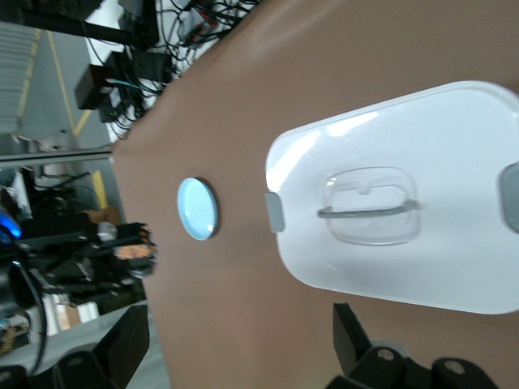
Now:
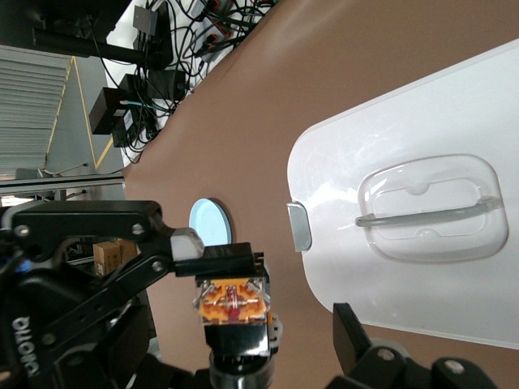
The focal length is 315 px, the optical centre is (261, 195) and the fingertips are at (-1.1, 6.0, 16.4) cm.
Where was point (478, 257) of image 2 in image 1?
[400, 242]
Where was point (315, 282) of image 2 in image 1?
[287, 257]
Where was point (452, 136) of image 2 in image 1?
[389, 153]
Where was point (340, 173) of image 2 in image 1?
[309, 172]
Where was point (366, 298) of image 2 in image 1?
[324, 270]
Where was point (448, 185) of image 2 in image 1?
[384, 189]
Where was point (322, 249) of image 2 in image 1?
[293, 231]
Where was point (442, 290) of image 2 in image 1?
[376, 265]
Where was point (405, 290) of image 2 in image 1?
[352, 264]
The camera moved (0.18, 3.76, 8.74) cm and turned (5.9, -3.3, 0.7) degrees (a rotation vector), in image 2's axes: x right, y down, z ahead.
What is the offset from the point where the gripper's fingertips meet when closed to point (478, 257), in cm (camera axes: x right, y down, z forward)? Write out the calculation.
Match in image 1: (400, 242)
Lens distortion: small
Without the rotation = (400, 242) rotated by (-5.9, 3.3, -0.7) degrees = (426, 276)
Disparity in x = 426 - 478 = -52 px
Pixels from centre = 426 - 261 = 165 px
Depth = (focal length * move right - pixels from centre * move ahead) / disparity = (315 * 0.18 - 165 * 8.74) / (-52) = (56.7 - 1442.1) / (-52) = -1385.4 / (-52) = 26.6 cm
Right of the camera: about 18.6 cm
Down from the camera: about 5.2 cm
Offset = (right, down, depth) - fingertips = (18.6, 5.2, 26.6) - (-1.1, 6.0, 16.4) = (19.7, -0.8, 10.2) cm
Would the fingertips close on that exact spot? no
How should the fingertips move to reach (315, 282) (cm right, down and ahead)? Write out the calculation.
Match in image 1: (287, 257)
Lens distortion: small, but there's too little parallax to triangulate reliably
Depth by eye: about 40.2 cm
Right of the camera = (x - centre x) * depth / focal length = (315 - 261) * 40.2 / 315 = 6.9 cm
Down from the camera = (y - centre y) * depth / focal length = (282 - 195) * 40.2 / 315 = 11.1 cm
Offset = (right, down, depth) - fingertips = (6.9, 11.1, 40.2) - (-1.1, 6.0, 16.4) = (8.0, 5.1, 23.8) cm
Would the fingertips close on that exact spot? no
